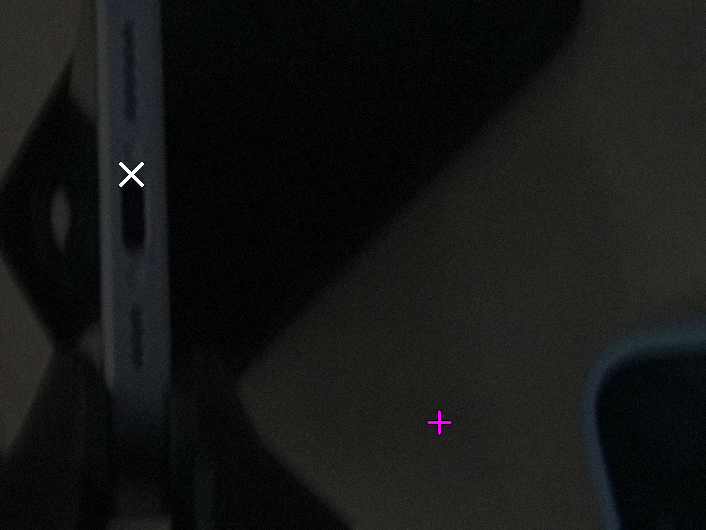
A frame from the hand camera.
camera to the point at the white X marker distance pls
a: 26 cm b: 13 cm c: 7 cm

b

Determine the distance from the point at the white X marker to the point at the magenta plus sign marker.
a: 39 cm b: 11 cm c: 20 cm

b

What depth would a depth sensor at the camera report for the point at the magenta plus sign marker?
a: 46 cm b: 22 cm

b

